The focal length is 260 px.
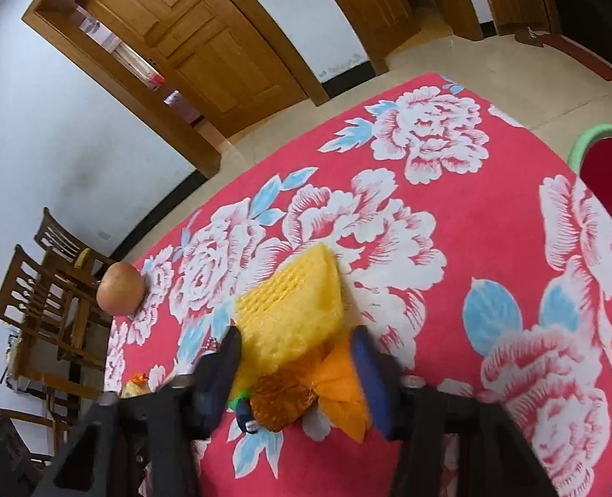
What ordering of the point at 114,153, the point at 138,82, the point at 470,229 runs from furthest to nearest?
the point at 114,153 → the point at 138,82 → the point at 470,229

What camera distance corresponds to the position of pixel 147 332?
9.72 inches

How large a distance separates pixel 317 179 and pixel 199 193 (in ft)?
5.61

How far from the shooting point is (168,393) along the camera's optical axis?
0.06 meters

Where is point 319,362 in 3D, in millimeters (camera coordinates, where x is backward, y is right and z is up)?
(-120, 7, -56)

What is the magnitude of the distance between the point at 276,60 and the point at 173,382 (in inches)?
71.27

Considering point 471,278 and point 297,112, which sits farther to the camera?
point 297,112

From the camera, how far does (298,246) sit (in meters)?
0.19

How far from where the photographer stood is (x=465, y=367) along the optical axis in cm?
9.8

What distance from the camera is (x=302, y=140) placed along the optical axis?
26.7 centimetres

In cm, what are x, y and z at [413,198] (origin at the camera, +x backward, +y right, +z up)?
(-16.1, 7.1, 3.3)

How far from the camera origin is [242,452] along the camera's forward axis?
0.13 m

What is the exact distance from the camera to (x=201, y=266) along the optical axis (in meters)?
0.25

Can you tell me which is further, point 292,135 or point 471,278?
point 292,135

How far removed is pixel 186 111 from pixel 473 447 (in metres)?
2.80

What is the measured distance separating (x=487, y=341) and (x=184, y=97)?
7.191 feet

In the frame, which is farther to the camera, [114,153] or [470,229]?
[114,153]

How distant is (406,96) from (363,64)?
1.48 m

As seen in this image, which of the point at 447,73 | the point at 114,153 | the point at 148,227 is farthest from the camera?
the point at 148,227

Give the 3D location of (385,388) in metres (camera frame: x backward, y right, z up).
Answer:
(-0.072, 0.026, -0.044)

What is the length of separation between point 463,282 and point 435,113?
0.16 meters

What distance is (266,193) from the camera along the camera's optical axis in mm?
248

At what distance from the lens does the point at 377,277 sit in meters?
0.15
